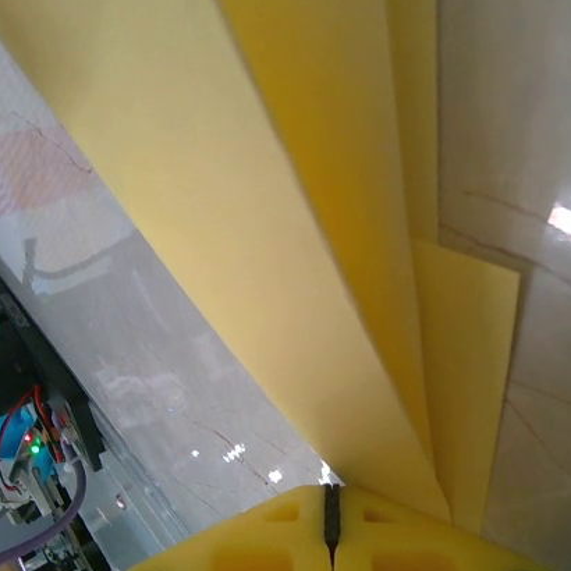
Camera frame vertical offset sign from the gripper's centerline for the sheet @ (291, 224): Up
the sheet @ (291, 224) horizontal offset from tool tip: Left: 0.5 cm
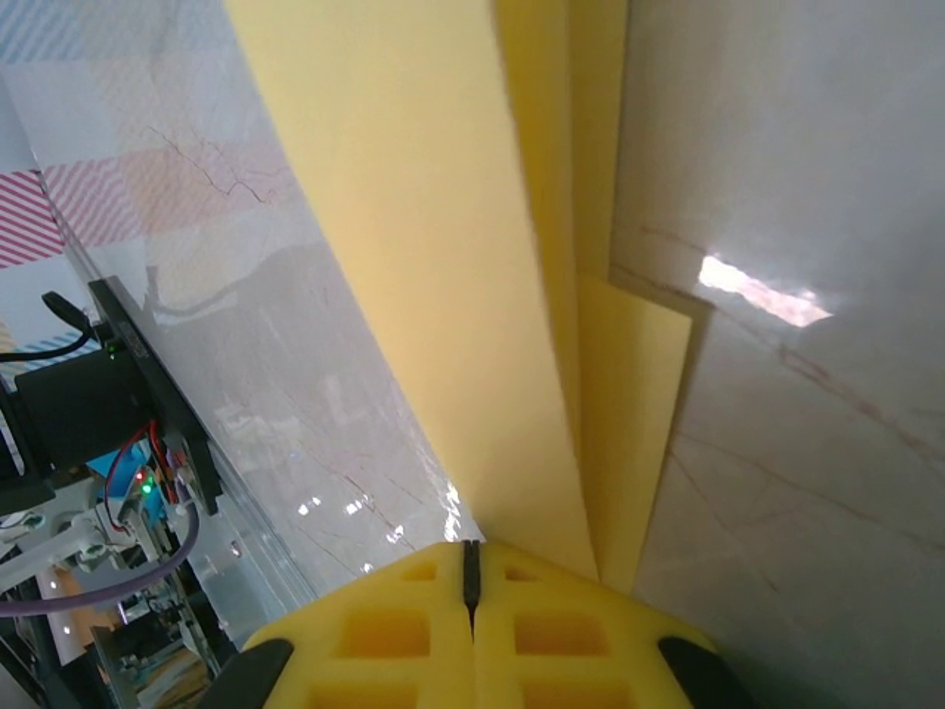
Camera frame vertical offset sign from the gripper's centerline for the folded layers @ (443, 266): Up
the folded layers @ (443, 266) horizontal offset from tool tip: Left: 0.4 cm
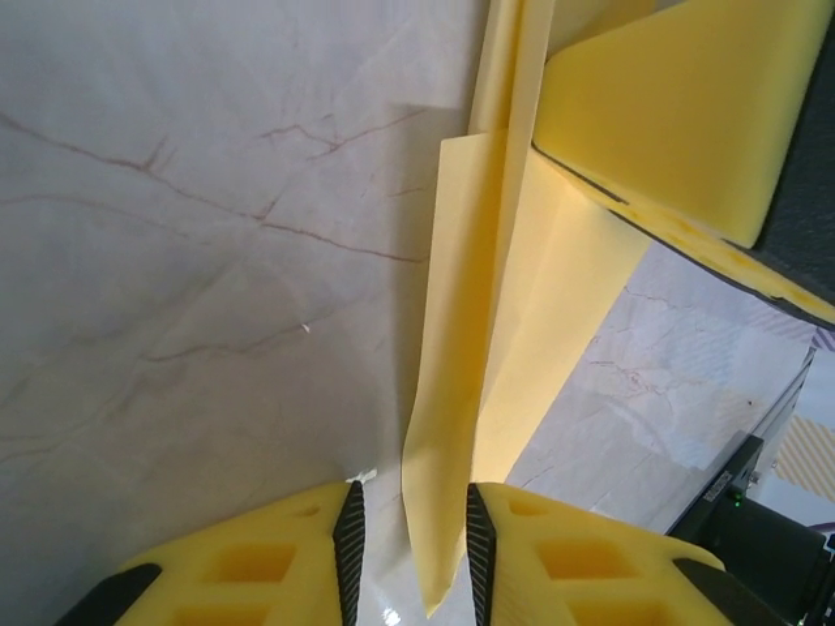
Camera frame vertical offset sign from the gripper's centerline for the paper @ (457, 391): Up
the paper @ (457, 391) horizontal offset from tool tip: Right: 0.9 cm
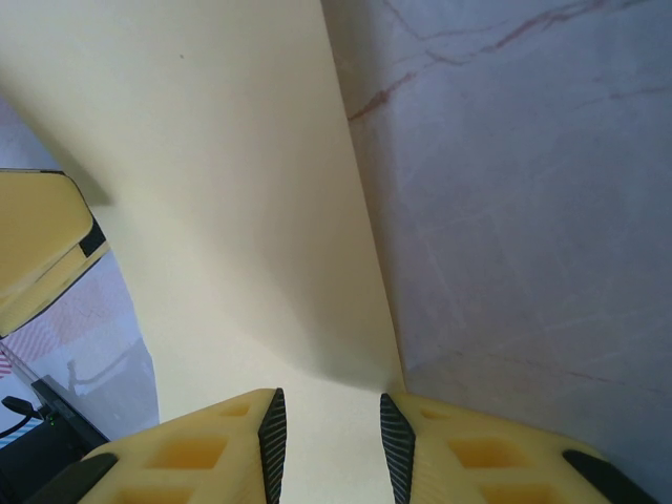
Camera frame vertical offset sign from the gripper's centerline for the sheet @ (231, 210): Up
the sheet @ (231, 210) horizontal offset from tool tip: Left: 2.5 cm
